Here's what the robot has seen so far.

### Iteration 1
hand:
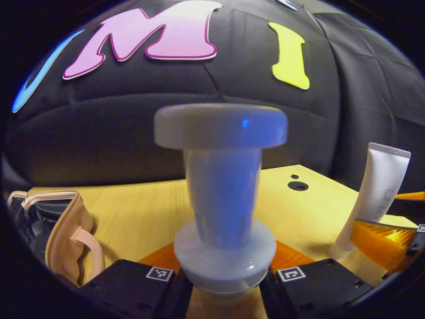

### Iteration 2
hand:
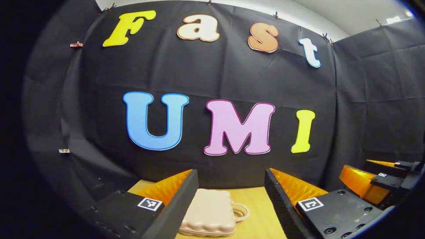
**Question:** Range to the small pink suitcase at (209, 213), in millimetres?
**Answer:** 406

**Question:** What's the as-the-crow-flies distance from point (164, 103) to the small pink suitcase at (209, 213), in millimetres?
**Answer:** 559

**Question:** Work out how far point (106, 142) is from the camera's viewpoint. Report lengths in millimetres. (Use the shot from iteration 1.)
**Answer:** 282

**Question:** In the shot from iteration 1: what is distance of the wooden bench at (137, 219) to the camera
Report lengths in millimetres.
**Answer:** 241

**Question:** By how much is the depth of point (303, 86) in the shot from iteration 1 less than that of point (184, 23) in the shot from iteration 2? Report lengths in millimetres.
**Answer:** 273

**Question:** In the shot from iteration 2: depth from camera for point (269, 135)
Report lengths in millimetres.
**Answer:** 721

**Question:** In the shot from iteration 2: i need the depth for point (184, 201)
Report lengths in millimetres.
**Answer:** 105

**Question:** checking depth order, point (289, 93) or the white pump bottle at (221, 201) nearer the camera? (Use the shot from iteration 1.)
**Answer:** white pump bottle at (221, 201)

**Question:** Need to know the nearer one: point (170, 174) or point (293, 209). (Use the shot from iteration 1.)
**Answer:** point (293, 209)

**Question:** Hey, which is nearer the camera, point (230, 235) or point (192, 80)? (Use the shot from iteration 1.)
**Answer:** point (230, 235)

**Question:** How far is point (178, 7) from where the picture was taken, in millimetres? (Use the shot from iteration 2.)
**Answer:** 614

